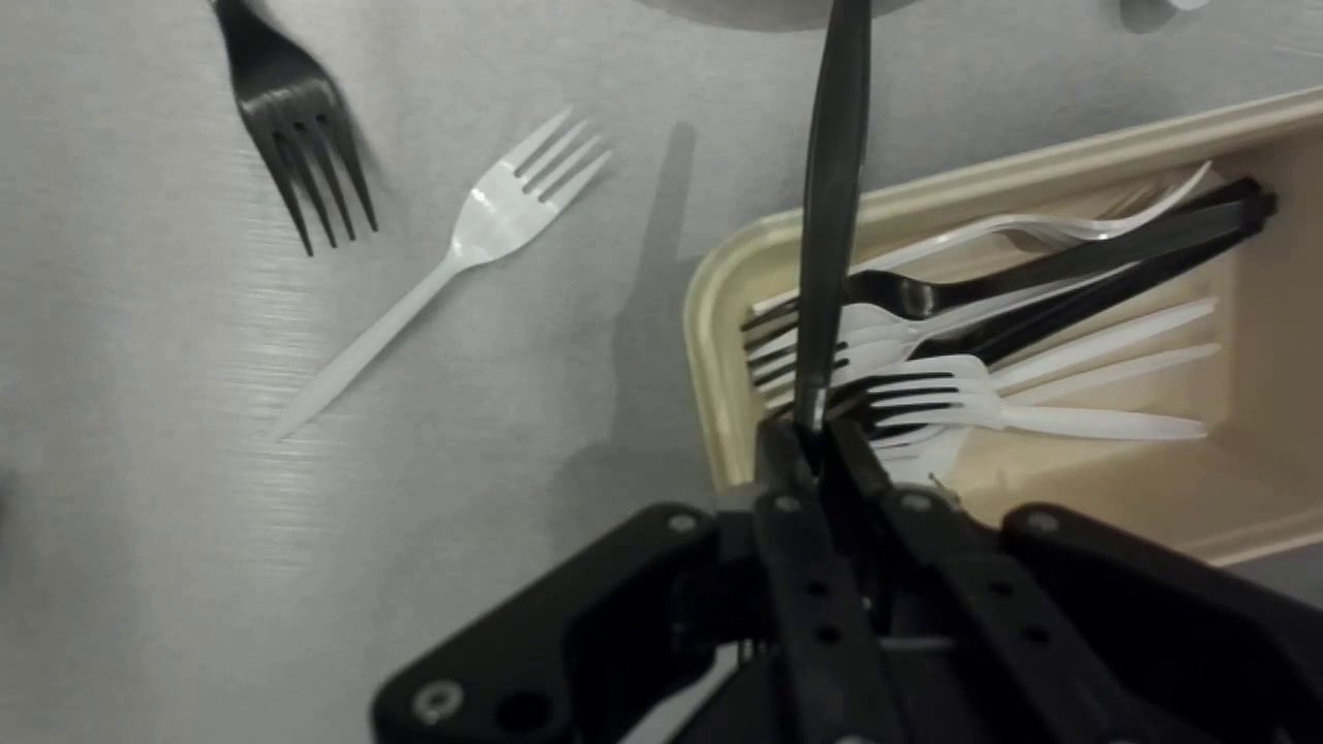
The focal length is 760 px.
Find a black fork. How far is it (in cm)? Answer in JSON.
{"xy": [286, 94], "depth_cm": 21.4}
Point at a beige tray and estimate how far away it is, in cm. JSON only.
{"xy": [1220, 497], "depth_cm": 26.7}
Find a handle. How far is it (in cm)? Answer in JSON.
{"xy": [324, 389], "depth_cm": 24.6}
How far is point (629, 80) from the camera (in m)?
0.227
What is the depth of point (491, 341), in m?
0.250
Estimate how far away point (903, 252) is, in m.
0.243
